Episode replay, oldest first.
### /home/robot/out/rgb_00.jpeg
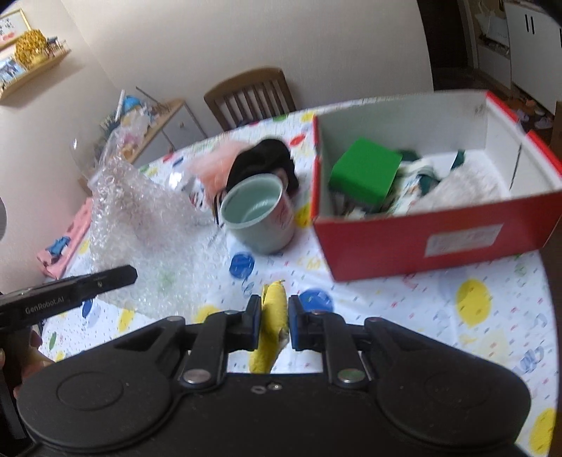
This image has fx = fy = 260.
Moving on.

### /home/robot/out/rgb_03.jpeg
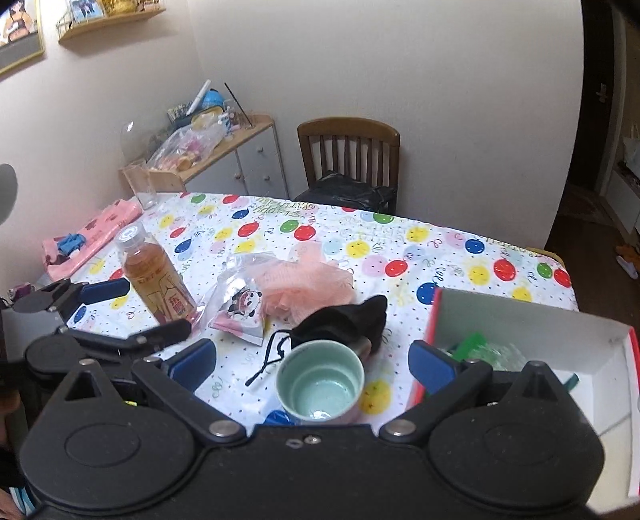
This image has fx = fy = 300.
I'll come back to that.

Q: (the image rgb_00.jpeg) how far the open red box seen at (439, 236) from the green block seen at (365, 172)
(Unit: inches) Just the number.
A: 4.8
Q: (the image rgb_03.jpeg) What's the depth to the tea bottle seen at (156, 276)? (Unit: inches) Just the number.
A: 13.3
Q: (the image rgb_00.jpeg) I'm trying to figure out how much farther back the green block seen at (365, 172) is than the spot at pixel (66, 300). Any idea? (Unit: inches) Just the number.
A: 6.4
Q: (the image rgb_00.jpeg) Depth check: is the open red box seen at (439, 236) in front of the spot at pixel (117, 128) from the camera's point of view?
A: Yes
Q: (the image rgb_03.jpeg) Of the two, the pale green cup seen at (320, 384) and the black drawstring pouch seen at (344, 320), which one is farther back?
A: pale green cup
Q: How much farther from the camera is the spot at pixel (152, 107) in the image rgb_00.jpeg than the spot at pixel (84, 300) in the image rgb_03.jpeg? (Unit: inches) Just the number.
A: 36.7
